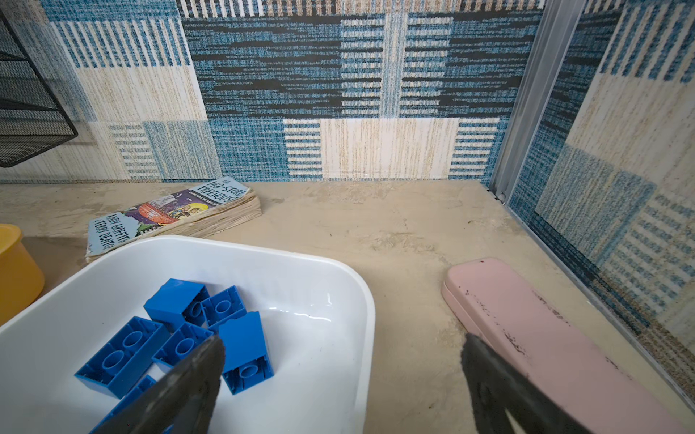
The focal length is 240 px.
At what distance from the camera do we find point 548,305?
21.1cm

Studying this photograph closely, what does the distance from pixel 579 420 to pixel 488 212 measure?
11.00 inches

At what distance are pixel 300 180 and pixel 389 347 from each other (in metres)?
0.366

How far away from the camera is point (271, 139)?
474 mm

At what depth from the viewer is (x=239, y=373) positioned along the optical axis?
0.605 ft

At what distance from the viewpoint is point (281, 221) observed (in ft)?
1.206

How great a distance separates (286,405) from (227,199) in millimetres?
273

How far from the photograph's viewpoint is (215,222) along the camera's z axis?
33.9cm

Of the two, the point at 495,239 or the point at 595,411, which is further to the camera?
the point at 495,239

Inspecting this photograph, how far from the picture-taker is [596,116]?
0.292 meters

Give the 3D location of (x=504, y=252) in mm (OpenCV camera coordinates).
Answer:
(205, 45, 312)

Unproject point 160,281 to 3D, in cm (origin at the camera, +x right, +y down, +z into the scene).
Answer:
(-18.9, 6.4, 25.2)

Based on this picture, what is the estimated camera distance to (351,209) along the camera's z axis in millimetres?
393

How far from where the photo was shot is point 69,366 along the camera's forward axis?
19.2cm

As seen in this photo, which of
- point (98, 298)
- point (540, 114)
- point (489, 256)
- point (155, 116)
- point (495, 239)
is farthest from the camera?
point (155, 116)

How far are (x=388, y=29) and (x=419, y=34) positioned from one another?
0.166ft

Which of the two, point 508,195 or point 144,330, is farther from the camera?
point 508,195

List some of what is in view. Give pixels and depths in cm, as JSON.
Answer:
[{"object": "white bin", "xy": [319, 338], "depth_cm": 21.9}, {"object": "pink case", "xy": [545, 338], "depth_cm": 18.8}, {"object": "blue legos", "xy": [244, 342], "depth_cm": 18.7}]
